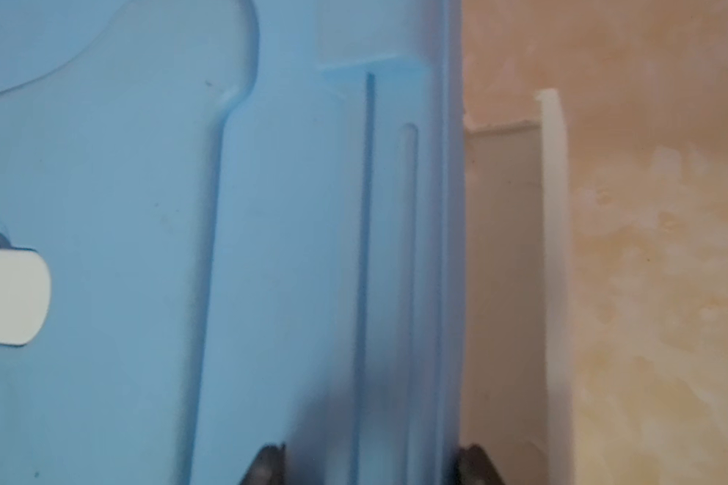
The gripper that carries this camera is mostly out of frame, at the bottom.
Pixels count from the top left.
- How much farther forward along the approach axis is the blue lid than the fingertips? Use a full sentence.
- The along-axis distance from the fingertips to the blue lid works out to 7.2 centimeters.
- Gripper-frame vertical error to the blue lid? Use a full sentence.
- Relative to where the jaws point in the wrist view, the blue lid is 5.1 centimeters up.
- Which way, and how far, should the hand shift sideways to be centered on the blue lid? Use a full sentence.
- Taken left-right from the claw, the blue lid is located 5.8 centimeters to the left.
